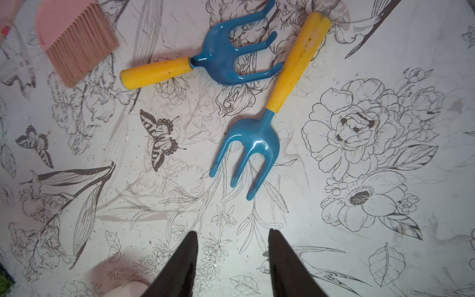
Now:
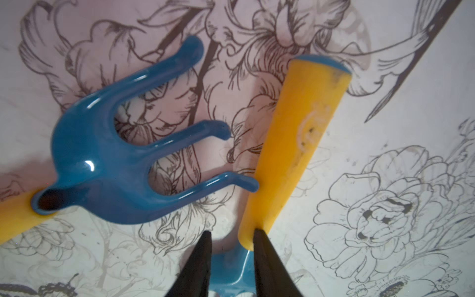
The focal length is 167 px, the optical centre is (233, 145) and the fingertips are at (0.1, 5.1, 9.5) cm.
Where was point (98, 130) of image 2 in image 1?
[222, 36]
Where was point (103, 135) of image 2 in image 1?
[222, 39]
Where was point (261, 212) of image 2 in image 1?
[280, 86]
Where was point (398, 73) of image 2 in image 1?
[364, 34]
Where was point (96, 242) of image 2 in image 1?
[195, 98]
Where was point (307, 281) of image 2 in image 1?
[298, 165]
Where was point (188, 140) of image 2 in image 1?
[254, 48]
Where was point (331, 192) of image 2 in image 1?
[322, 99]
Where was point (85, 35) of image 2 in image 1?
[230, 0]
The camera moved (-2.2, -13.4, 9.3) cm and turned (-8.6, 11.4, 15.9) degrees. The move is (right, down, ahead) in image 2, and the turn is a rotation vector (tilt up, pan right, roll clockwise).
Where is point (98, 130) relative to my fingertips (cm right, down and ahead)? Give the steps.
In image 1: (222, 36)
Lens distortion: small, but non-square pixels can throw off triangulation
Estimated depth ≈ 8.2 cm
Right of the camera = (x − centre x) × depth ÷ focal length = (98 − 233) × 8.2 ÷ 167 = -6.6 cm
Down from the camera = (y − centre y) × depth ÷ focal length = (130 − 145) × 8.2 ÷ 167 = -0.7 cm
Offset = (right, down, depth) − fingertips = (-6.6, -0.7, 8.2) − (0.1, 5.1, 9.5) = (-6.7, -5.8, -1.3) cm
Would the fingertips close on that exact spot? no
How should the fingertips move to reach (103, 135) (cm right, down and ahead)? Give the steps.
In image 1: (222, 39)
Lens distortion: small, but non-square pixels can throw off triangulation
Estimated depth ≈ 8.3 cm
Right of the camera = (x − centre x) × depth ÷ focal length = (103 − 233) × 8.3 ÷ 167 = -6.5 cm
Down from the camera = (y − centre y) × depth ÷ focal length = (135 − 145) × 8.3 ÷ 167 = -0.5 cm
Offset = (right, down, depth) − fingertips = (-6.5, -0.5, 8.3) − (0.1, 5.1, 9.5) = (-6.6, -5.6, -1.2) cm
Would the fingertips close on that exact spot? no
